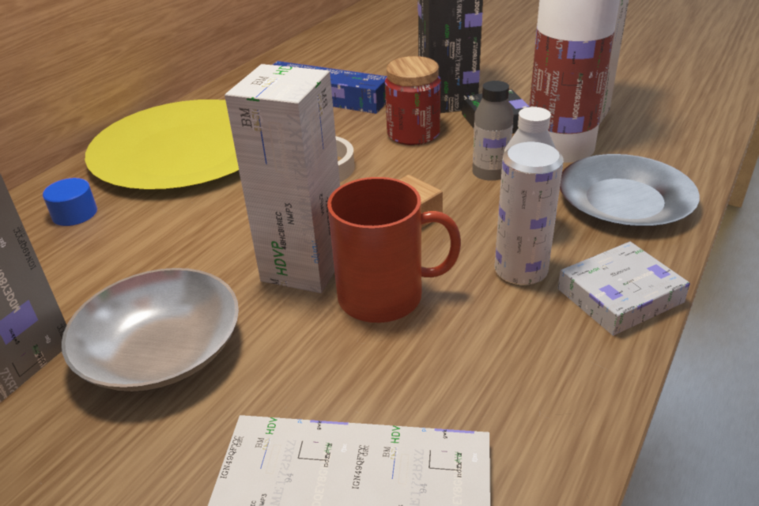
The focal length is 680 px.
If you measured straight from the cylinder @ (69, 202) to the bottle @ (492, 130) with a ruler, what would you get?
A: 131.5 centimetres
B: 215.8 centimetres
C: 48.8 centimetres
D: 80.1 centimetres
=> C: 48.8 centimetres
which one closer to camera, the bottle @ (492, 130) or the box @ (287, 171)?
A: the box
B: the bottle
=> A: the box
Q: distance between the plate @ (166, 146) and point (248, 429)?
A: 16.6 centimetres
B: 35.7 centimetres
C: 24.3 centimetres
D: 52.3 centimetres
=> D: 52.3 centimetres
Need depth of the plate @ (166, 146) from the camera.
A: 52.6 centimetres
B: 29.9 centimetres
C: 162.8 centimetres
D: 92.5 centimetres
=> D: 92.5 centimetres
